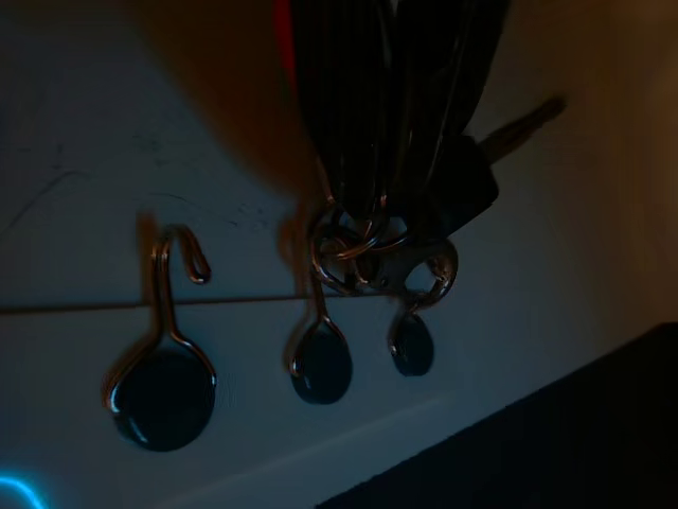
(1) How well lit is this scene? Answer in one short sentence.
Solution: The scene is very dimly lit, with much of it in deep shadow.
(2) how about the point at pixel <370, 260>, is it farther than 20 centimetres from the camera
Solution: nope
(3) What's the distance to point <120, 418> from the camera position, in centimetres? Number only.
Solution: 8
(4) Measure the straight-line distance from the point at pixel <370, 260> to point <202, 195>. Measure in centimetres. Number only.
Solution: 5
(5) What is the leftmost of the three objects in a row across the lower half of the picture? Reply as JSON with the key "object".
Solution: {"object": "metal hook with a round dark base"}
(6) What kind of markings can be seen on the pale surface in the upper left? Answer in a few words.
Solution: faint dark scuffs and scratches
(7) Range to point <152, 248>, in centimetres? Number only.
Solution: 8
